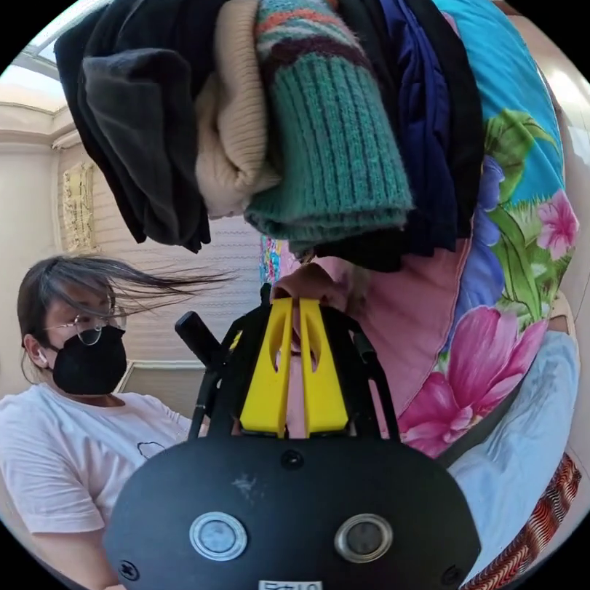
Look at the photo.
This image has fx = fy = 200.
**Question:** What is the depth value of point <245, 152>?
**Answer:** Roughly 10.2 cm from the viewpoint.

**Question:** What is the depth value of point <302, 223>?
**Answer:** Roughly 13.3 cm from the viewpoint.

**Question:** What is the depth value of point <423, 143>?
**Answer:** Roughly 9.7 cm from the viewpoint.

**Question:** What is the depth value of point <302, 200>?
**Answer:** Roughly 11.1 cm from the viewpoint.

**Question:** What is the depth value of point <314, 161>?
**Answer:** Roughly 9.3 cm from the viewpoint.

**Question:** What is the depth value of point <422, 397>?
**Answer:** Roughly 19.0 cm from the viewpoint.

